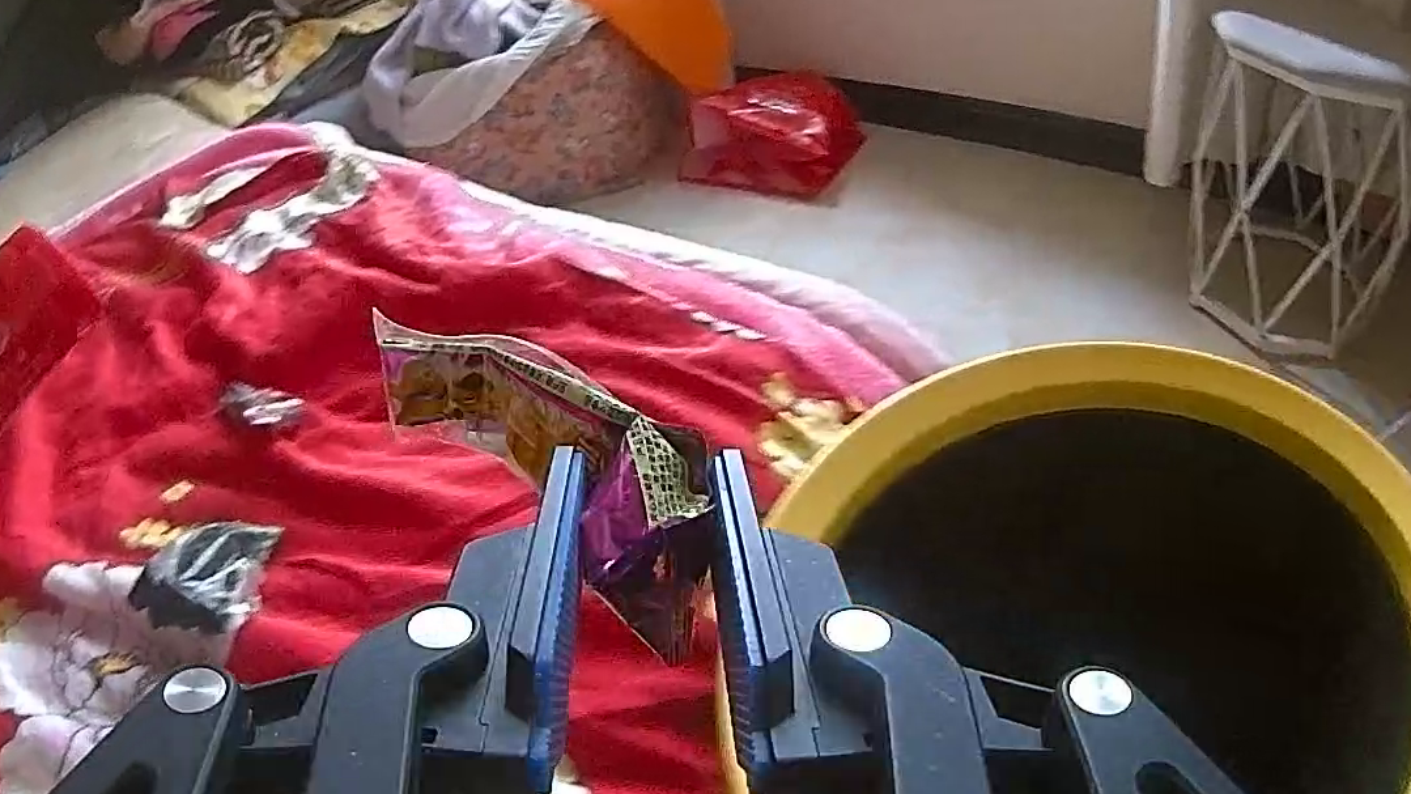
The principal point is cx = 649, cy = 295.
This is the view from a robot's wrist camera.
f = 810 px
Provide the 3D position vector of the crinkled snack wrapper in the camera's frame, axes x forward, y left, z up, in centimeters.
(13.6, 2.1, -2.1)
